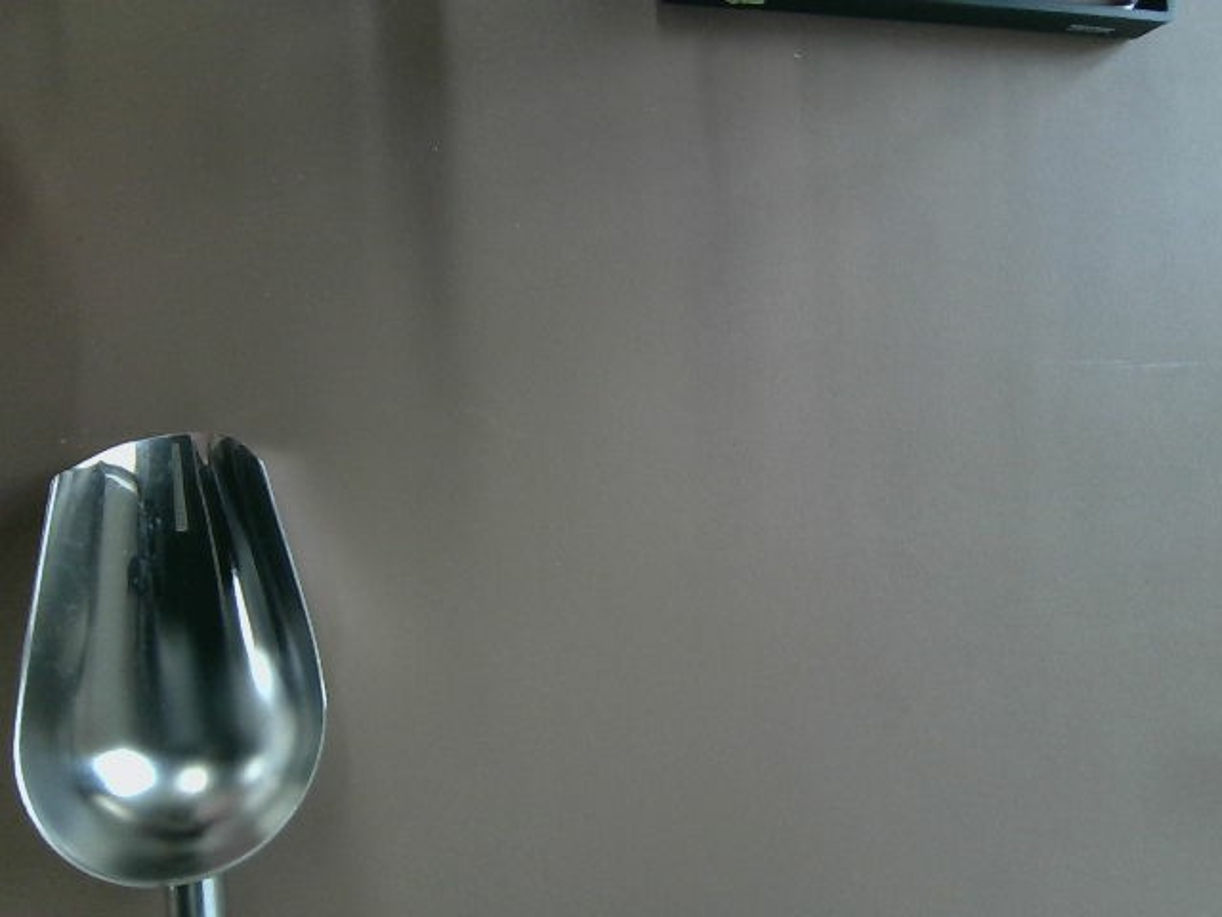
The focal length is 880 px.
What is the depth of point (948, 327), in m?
0.365
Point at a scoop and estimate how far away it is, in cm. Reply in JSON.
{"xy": [172, 698], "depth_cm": 29.6}
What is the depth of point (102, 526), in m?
0.300
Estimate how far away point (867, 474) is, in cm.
36.1
